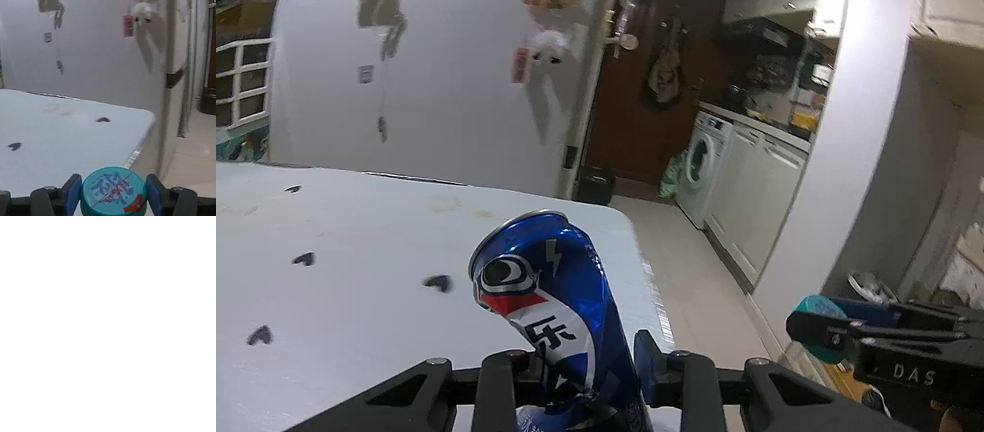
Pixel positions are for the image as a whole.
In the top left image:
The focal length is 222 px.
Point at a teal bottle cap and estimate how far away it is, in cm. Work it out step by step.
Position in the image: (113, 194)
Endpoints: (80, 199), (146, 199)
Apparent span = 146 - 80 = 66 px
Actual span ≈ 3.7 cm
Depth = focal length · actual span / apparent span = 222 · 3.7 / 66 = 12.4 cm
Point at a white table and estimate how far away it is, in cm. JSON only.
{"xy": [57, 132], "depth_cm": 43.6}
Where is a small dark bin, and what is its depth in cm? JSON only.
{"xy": [211, 102], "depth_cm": 230.6}
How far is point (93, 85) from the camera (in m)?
1.187
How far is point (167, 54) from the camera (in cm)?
97.0
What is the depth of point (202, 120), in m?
2.232
